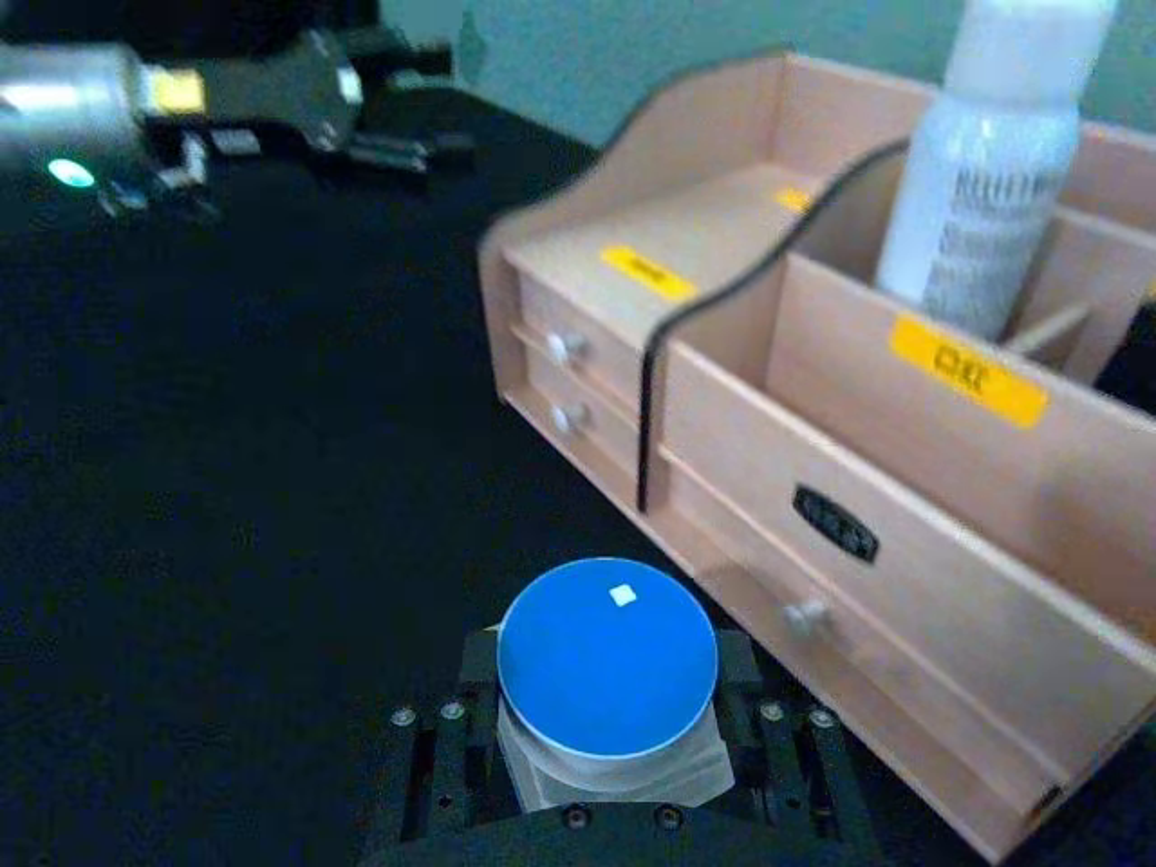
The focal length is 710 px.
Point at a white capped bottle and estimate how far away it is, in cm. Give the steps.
Position in the image: (1005, 163)
Edges: (920, 122), (1066, 175)
Span in pixels = √((1066 - 920)² + (175 - 122)²) = 155 px
True span ≈ 4.3 cm
Distance = focal length · true span / span in pixels = 710 · 4.3 / 155 = 19.7 cm
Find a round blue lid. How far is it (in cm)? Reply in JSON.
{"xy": [609, 654], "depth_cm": 15.0}
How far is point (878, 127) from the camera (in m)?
0.328
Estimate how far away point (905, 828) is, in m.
0.212
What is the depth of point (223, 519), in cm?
31.0
